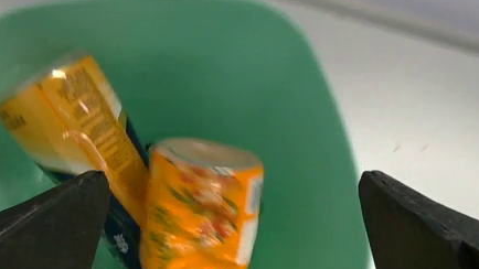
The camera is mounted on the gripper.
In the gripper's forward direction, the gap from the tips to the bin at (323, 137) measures 9.4 centimetres.
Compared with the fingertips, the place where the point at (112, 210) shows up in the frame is lower.
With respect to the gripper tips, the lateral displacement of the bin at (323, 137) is 5.5 centimetres right.
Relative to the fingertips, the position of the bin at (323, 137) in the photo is higher.
